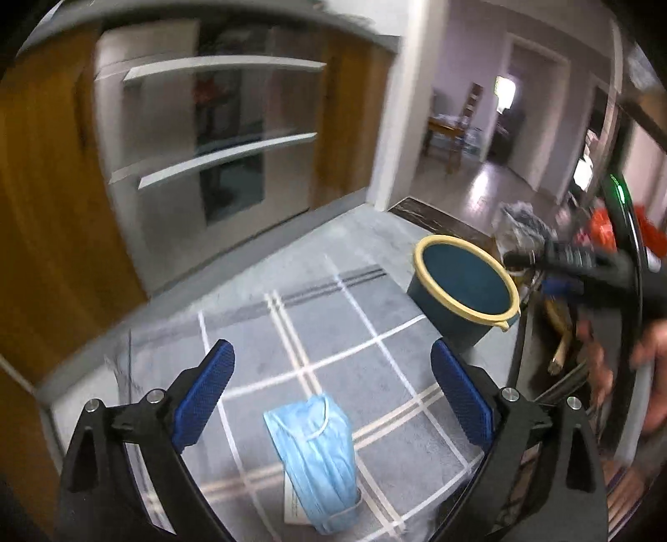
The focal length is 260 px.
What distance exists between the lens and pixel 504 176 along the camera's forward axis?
2518mm

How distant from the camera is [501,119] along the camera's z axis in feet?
9.78

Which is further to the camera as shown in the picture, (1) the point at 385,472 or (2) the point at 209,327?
(2) the point at 209,327

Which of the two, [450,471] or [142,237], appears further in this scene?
[142,237]

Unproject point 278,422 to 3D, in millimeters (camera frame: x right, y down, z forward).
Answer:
(-60, 173, 259)

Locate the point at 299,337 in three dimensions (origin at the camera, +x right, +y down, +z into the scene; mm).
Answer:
(-46, 96, 374)

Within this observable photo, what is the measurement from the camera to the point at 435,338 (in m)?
0.39

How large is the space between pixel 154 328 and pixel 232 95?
0.49 m

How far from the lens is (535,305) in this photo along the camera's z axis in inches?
25.47

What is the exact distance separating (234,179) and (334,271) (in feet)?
1.41

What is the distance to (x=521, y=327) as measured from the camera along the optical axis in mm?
722

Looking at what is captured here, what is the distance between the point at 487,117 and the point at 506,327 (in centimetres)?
339.5

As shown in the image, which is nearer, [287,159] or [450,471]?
[450,471]

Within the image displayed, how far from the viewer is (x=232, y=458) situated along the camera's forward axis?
229 mm

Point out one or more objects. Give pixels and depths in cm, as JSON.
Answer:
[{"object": "grey checked rug", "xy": [325, 334], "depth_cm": 38.4}, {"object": "light blue face mask", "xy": [317, 459], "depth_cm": 22.1}]

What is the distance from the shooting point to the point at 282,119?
58.6 cm

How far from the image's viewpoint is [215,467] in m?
0.21

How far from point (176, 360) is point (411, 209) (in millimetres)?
1252
